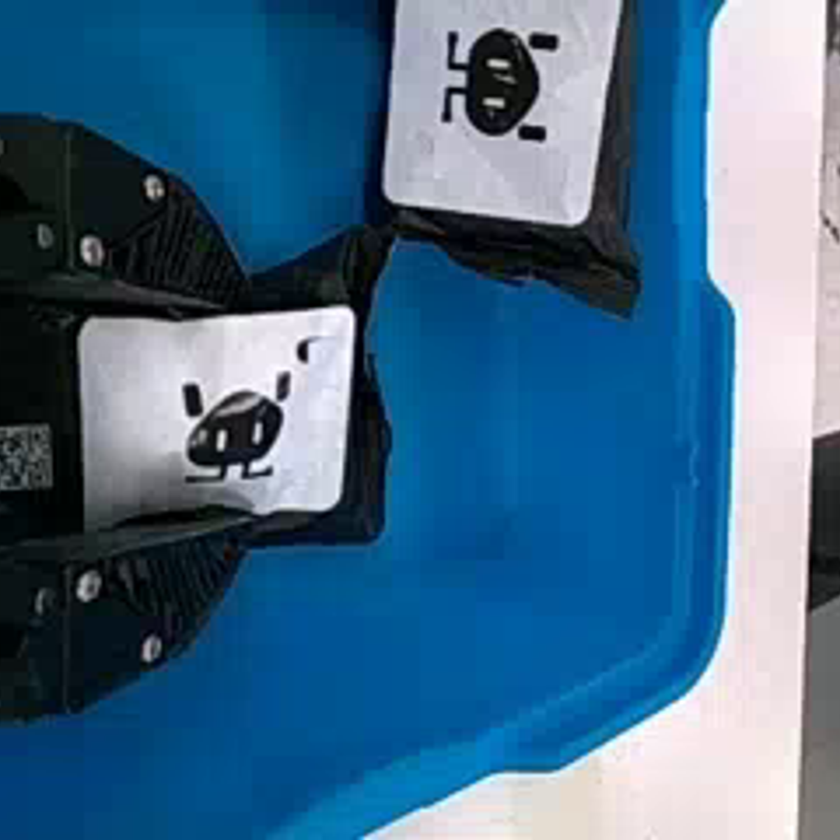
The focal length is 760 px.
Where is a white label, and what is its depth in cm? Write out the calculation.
Location: (502, 61)
Endpoints: (394, 98), (603, 114)
Size in pixels = √((603 - 394)² + (114 - 98)²) = 210 px
Actual size ≈ 5.4 cm
Depth = focal length · actual size / size in pixels = 760 · 5.4 / 210 = 19.5 cm
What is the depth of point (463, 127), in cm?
19.5
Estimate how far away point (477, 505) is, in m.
0.26
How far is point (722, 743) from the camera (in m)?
0.38
